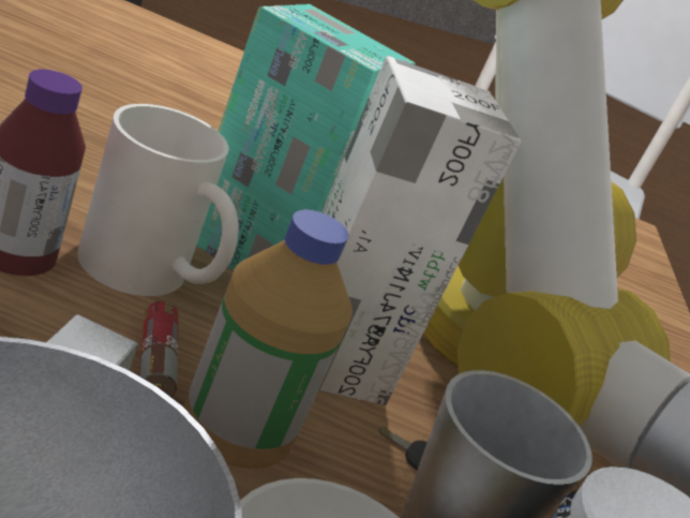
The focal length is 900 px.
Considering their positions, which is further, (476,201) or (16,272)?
(16,272)

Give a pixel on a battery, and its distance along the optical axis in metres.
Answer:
[160,346], 0.515 metres

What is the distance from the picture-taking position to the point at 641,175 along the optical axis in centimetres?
185.7

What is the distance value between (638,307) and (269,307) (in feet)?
0.844

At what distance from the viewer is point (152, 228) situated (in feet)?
1.836

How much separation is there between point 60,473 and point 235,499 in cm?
9.5

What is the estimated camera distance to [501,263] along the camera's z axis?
62.2 cm

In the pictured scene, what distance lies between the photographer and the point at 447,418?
1.456 feet

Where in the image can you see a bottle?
[272,343]

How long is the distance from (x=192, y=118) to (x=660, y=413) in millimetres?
345

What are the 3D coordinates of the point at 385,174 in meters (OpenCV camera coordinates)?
(0.022, -0.047, 0.494)

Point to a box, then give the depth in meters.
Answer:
[289, 121], 0.595 meters

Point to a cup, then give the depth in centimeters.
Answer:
(482, 491), 43.3 centimeters

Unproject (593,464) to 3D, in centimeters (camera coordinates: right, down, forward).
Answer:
(17.0, 14.1, 61.4)

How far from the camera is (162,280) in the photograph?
0.587 meters

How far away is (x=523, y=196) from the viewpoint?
57.6 cm

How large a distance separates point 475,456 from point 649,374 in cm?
14.7

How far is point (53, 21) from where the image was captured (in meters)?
0.928

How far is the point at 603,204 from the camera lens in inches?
22.41
